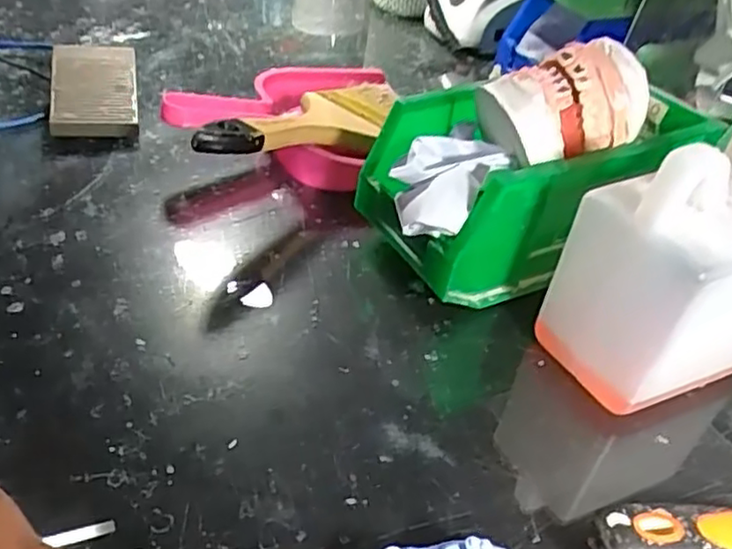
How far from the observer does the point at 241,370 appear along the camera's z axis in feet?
1.143

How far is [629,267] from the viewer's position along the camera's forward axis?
0.324 metres

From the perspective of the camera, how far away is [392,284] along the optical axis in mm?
415

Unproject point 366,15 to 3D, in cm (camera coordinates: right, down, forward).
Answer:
(-0.3, -29.3, 80.2)

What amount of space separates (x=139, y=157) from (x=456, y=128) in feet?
0.793

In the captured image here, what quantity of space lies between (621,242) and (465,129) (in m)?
0.131

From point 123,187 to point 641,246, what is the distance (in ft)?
1.084

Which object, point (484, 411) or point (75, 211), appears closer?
point (484, 411)

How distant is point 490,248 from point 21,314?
26.4 cm

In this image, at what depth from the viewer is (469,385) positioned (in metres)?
0.359

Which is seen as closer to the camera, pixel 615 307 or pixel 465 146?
pixel 615 307

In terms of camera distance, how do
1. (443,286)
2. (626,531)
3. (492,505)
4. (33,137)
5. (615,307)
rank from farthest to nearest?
(33,137)
(443,286)
(615,307)
(492,505)
(626,531)

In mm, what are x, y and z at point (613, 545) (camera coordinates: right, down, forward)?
(93, 104, 272)

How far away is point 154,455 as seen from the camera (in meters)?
0.301

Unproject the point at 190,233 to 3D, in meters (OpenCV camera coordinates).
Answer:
(-0.115, -0.027, 0.435)

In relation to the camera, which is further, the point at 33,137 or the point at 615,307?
the point at 33,137

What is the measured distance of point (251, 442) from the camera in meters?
0.317

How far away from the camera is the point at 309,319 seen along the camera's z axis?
1.257 feet

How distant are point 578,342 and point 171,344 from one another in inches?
8.28

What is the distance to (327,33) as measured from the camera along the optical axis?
854 mm

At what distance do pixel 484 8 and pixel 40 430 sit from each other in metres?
0.536

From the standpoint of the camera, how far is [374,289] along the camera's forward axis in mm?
410

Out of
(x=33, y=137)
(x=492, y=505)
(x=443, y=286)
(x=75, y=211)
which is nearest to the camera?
(x=492, y=505)
